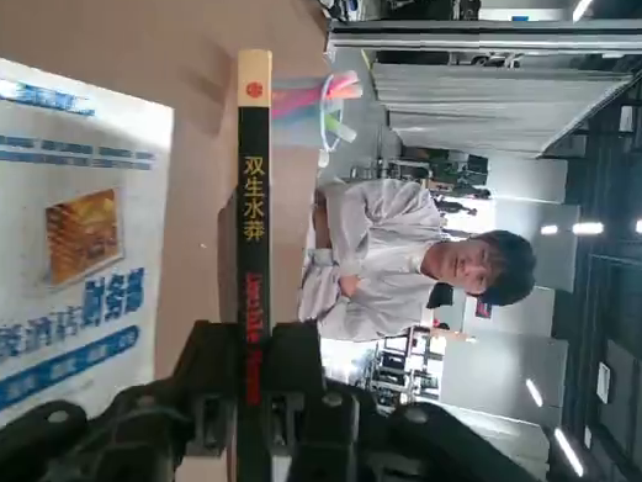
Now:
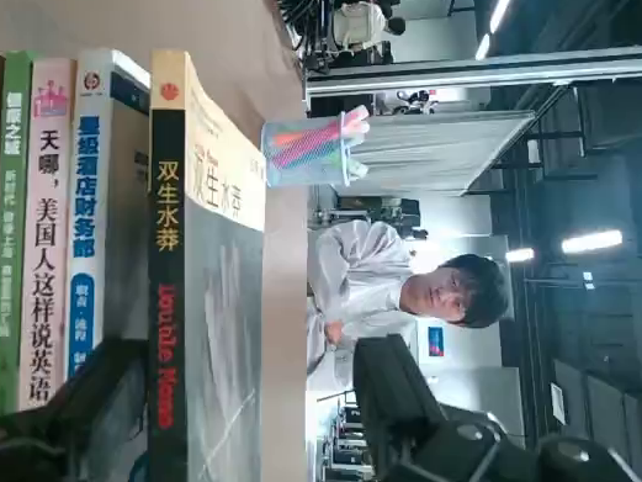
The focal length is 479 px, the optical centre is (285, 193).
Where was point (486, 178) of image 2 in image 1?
[566, 142]
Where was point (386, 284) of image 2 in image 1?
[410, 246]
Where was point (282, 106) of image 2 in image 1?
[290, 59]
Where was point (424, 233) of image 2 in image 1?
[486, 193]
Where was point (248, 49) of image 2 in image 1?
[234, 3]
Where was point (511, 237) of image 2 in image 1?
[584, 208]
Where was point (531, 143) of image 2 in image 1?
[625, 109]
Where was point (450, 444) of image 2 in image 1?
on the gripper
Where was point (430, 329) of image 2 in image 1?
hidden
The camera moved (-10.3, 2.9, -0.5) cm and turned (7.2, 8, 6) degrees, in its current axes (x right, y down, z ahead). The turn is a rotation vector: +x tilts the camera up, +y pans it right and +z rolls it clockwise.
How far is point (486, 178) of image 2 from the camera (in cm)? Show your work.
In image 1: (566, 142)
Lens distortion: small
With the camera's turn undone = (566, 142) rotated by (-7.2, -8, -6) degrees = (477, 180)
Disparity in x = 477 - 486 = -9 px, too small to triangulate
Depth by eye ~ 652.2 cm
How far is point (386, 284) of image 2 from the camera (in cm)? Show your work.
In image 1: (410, 246)
Lens distortion: small
With the camera's turn undone = (410, 246) rotated by (-7.2, -8, -6) degrees = (350, 296)
Disparity in x = 350 - 386 = -36 px
Pixels from centre = 350 - 285 = 65 px
Depth = (focal length * move right - pixels from centre * move ahead) / disparity = (479 * (-10.3) - 65 * (-0.5)) / (-36) = (-4933.7 - (-32.5)) / (-36) = -4901.2 / (-36) = 136.1 cm
